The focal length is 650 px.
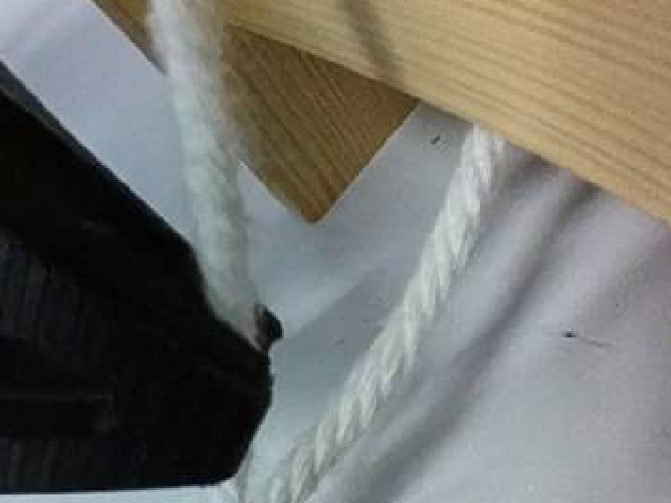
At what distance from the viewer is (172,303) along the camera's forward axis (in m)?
0.06

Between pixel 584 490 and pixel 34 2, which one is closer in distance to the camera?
pixel 584 490

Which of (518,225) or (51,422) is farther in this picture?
(518,225)

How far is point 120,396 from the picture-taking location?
0.06m

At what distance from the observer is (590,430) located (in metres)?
0.09

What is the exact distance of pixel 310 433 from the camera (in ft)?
0.33

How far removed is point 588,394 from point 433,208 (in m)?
0.04

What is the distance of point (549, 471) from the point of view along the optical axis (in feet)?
0.30

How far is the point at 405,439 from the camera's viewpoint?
10.1 cm

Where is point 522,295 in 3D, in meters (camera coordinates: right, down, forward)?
(0.031, 0.007, 0.105)

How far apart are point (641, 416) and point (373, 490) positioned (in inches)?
1.73

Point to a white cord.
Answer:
(361, 405)

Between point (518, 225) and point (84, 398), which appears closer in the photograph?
point (84, 398)

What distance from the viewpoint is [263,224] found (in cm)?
13.2

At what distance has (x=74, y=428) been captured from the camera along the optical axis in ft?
0.20

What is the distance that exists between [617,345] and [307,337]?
0.05 metres

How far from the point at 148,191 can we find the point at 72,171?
8.4 centimetres

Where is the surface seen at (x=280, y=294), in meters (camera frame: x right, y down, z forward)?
(-0.010, 0.008, 0.123)
